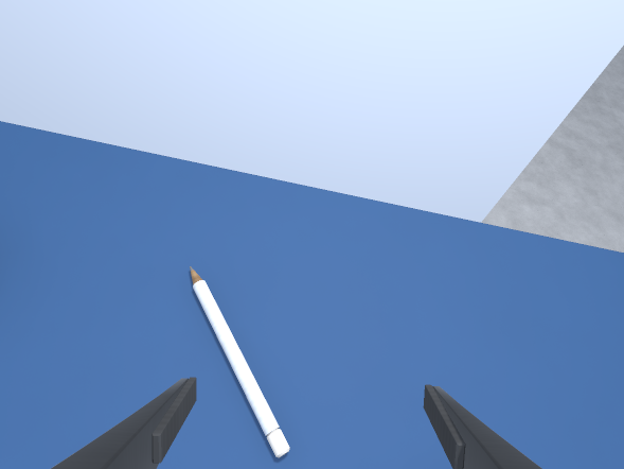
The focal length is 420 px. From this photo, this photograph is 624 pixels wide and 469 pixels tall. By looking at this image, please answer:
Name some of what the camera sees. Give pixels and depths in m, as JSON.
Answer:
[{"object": "pen", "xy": [241, 367], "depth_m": 0.214}]

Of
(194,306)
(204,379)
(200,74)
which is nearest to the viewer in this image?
(204,379)

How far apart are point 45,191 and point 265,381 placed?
0.183 metres

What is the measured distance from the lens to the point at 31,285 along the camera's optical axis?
0.758 ft

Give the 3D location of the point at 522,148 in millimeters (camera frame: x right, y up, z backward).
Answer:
(303, 124, -600)

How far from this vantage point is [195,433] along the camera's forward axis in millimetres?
202

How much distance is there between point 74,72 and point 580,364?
0.695 meters

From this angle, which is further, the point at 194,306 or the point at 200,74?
the point at 200,74

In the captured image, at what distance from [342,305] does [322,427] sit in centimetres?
6.9

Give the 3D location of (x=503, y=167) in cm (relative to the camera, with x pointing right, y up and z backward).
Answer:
(29.1, 10.2, -63.4)

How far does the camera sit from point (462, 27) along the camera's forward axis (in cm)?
47.7

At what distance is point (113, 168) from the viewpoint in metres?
0.284

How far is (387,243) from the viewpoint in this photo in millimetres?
281

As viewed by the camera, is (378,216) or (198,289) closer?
(198,289)

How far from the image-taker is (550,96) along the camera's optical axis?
1.736 ft

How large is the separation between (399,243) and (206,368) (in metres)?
0.146

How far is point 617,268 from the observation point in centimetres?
29.8

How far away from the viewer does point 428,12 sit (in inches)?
18.51
